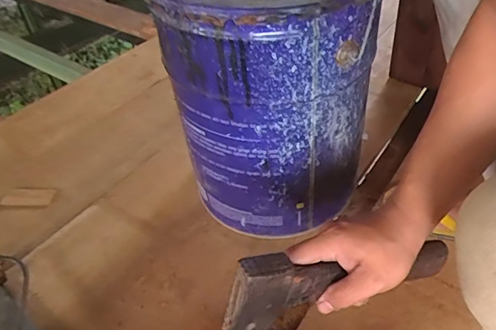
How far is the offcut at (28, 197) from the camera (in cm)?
69.9
